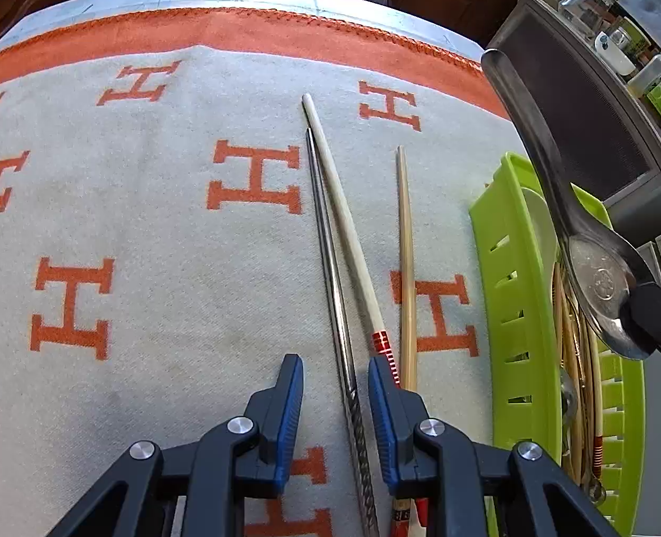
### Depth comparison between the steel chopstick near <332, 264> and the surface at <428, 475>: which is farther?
The steel chopstick near <332, 264>

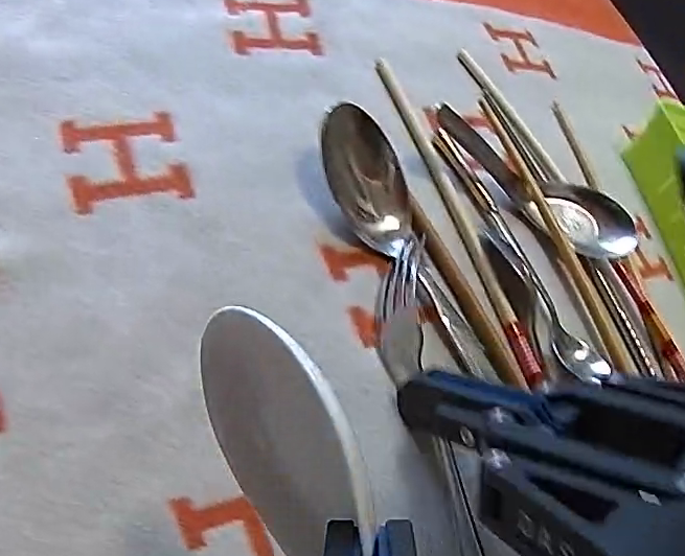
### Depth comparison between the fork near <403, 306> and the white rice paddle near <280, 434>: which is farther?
The fork

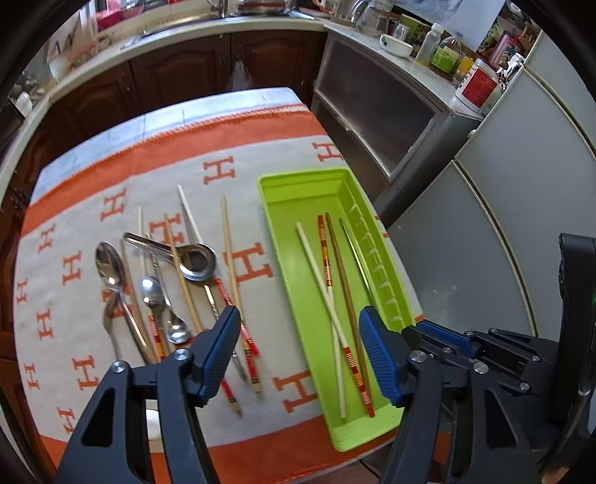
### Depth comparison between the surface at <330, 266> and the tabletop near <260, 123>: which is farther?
The tabletop near <260, 123>

